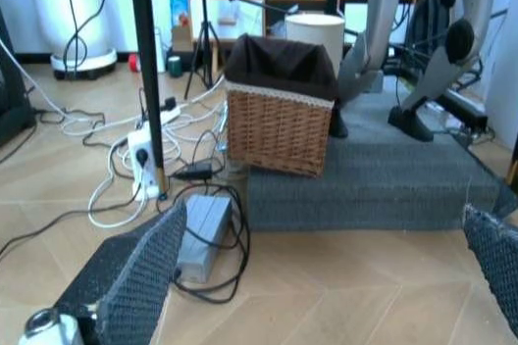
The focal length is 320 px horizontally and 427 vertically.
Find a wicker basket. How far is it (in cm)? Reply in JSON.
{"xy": [278, 126], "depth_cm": 90.4}
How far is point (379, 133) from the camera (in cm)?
120.7
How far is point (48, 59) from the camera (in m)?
2.36
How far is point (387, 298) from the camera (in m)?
0.79
